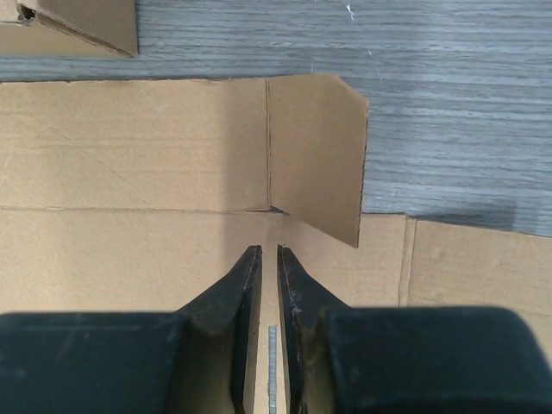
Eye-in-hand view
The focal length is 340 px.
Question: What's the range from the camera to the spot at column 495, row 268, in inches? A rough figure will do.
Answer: Looks like 6 in.

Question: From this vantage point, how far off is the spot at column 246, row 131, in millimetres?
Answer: I'd say 152 mm.

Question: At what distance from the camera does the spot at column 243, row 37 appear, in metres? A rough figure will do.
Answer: Its depth is about 0.14 m.

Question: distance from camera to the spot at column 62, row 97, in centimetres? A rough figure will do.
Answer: It's roughly 15 cm from the lens.

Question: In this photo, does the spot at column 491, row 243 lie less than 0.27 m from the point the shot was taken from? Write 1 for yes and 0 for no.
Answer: 1

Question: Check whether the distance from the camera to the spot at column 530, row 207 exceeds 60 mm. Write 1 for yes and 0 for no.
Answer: 1

